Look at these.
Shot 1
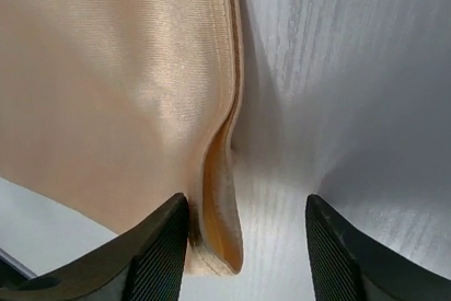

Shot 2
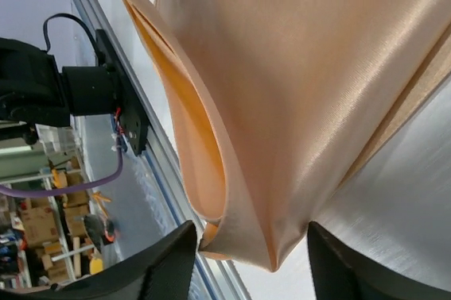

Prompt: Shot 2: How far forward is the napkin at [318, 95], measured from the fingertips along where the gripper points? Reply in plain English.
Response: The axial distance from the jaws to the napkin at [318, 95] is 5 centimeters.

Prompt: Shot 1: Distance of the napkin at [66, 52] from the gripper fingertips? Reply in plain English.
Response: Distance from the claw tips to the napkin at [66, 52] is estimated at 10 centimeters.

